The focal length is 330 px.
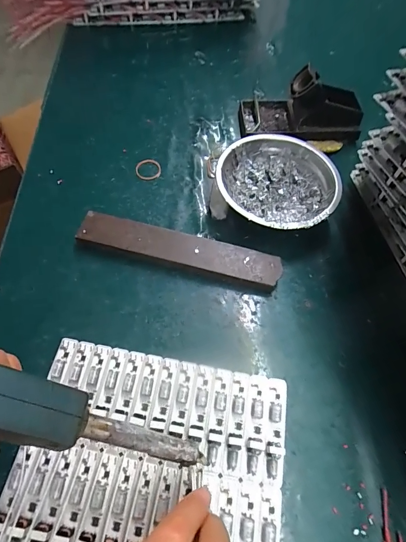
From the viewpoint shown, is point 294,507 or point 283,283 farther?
point 283,283

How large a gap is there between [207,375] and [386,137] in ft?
0.881

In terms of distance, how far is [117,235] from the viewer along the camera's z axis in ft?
1.061

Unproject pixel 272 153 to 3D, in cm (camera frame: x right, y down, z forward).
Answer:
(7.9, -13.5, 37.1)

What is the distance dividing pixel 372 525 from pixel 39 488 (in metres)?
0.233

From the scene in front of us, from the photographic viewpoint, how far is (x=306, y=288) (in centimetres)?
32.1

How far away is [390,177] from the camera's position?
0.305 meters

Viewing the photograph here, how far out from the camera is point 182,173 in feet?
1.268

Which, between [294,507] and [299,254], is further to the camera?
[299,254]

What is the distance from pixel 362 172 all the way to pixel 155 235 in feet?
0.787

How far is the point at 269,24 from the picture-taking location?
0.522m

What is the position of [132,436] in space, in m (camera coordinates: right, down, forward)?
(-0.041, 0.095, 0.190)

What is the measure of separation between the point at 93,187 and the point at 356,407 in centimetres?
34.2

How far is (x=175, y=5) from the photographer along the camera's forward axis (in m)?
0.513

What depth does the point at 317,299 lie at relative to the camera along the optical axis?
0.317 metres

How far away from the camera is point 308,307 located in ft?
1.024

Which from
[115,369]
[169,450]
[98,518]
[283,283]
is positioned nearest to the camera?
[169,450]

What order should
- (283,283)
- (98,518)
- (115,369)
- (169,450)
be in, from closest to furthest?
(169,450), (98,518), (115,369), (283,283)

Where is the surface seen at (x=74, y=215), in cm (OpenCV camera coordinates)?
(-14.1, -6.1, 35.3)

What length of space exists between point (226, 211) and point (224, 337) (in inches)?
5.40

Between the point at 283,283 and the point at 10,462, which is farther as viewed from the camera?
the point at 283,283

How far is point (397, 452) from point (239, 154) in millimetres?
307

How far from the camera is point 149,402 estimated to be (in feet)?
0.871
